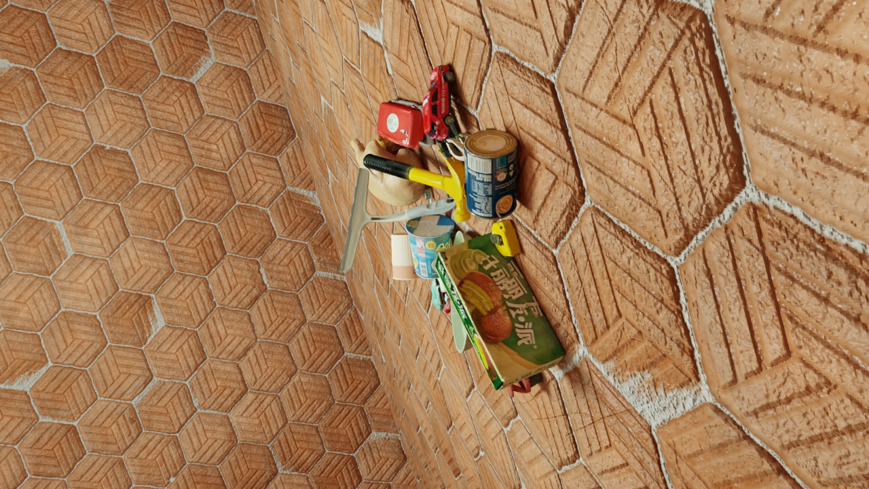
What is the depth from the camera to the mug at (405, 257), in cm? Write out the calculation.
Edge pixels: (401, 234), (405, 280)
True size across the line of sight ≈ 11.1 cm
Size in the image = √((405 − 401)² + (280 − 234)²) = 46 px
Focal length ≈ 620 px
Distance from the camera = focal length × true size ÷ size in the image = 620 × 11.1 ÷ 46 = 149.6 cm
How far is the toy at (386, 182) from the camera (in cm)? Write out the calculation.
Edge pixels: (357, 162), (421, 163)
True size across the line of sight ≈ 14.1 cm
Size in the image = √((421 − 357)² + (163 − 162)²) = 64 px
Distance from the camera = focal length × true size ÷ size in the image = 620 × 14.1 ÷ 64 = 136.6 cm
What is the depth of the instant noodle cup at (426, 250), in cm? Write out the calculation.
Edge pixels: (430, 215), (430, 279)
True size across the line of sight ≈ 13.0 cm
Size in the image = 279 − 215 = 64 px
Distance from the camera = focal length × true size ÷ size in the image = 620 × 13.0 ÷ 64 = 125.9 cm
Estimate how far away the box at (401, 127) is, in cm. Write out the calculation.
Edge pixels: (402, 100), (402, 146)
True size across the line of sight ≈ 9.5 cm
Size in the image = 146 − 100 = 46 px
Distance from the camera = focal length × true size ÷ size in the image = 620 × 9.5 ÷ 46 = 128.0 cm
